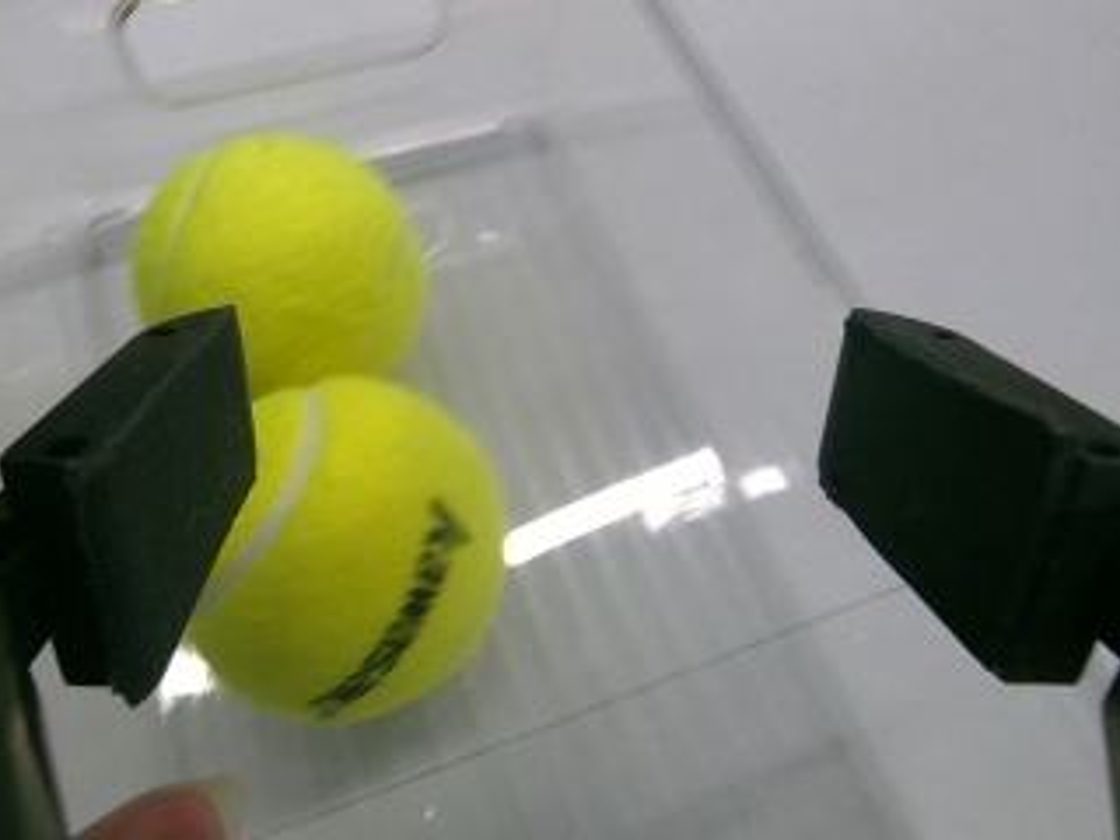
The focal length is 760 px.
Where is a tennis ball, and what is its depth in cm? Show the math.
Position in the image: (274, 236)
Endpoints: (138, 285), (418, 237)
Size in pixels = sqrt((418 - 138)**2 + (285 - 237)**2) = 284 px
Actual size ~ 6.1 cm
Distance = focal length * actual size / size in pixels = 760 * 6.1 / 284 = 16.3 cm
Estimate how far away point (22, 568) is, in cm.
6.9
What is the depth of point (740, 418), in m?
0.211
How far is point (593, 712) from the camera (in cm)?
17.4
